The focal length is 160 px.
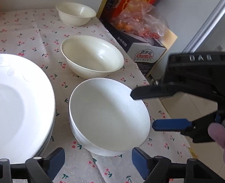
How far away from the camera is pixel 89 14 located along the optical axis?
1.352 ft

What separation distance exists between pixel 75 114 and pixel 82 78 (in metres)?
0.104

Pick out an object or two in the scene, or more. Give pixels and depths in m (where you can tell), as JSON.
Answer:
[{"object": "white bowl", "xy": [110, 116], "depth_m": 0.212}, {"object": "cream bowl", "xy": [92, 55], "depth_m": 0.315}, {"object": "small bowl", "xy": [76, 13]}, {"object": "fridge", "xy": [224, 20]}]

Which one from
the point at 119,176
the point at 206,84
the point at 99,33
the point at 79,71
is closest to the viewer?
the point at 206,84

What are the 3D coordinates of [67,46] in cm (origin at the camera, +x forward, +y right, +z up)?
(27.4, -8.1, 8.7)

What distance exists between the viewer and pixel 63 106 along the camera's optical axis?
0.737 ft

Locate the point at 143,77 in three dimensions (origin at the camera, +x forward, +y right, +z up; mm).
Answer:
(351, 71, 32)

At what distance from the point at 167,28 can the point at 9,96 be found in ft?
2.390

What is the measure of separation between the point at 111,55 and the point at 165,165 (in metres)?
0.250

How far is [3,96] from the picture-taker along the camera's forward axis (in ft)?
0.569

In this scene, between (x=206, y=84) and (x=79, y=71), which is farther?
(x=79, y=71)

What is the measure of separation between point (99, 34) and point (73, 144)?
31.6 cm

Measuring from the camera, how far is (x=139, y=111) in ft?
0.709

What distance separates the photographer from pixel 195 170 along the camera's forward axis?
78mm

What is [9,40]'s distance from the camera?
0.887 ft

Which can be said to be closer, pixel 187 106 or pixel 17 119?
pixel 17 119

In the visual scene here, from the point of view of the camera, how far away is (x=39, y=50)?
0.930 ft

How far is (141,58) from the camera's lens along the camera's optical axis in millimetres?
749
